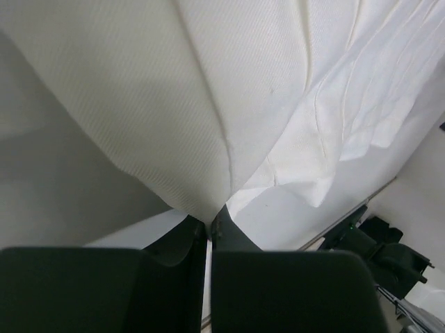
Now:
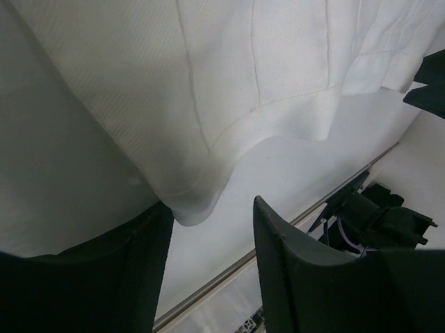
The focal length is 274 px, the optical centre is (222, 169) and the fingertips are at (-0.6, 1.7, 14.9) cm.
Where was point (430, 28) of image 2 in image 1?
[410, 96]
